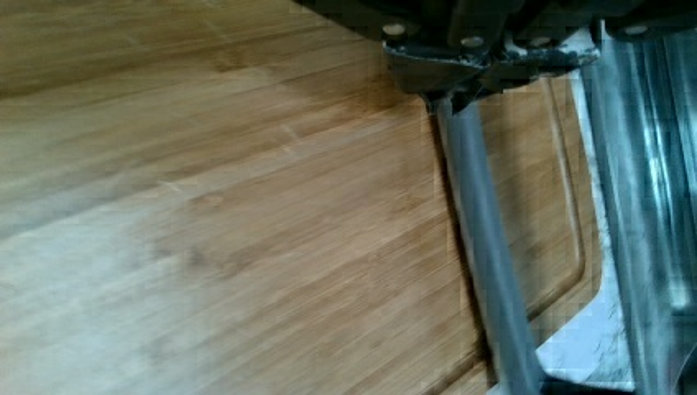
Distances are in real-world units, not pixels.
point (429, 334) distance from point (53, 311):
140 mm.
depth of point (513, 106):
254 mm.
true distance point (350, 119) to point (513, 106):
98 mm.
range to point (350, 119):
200 mm.
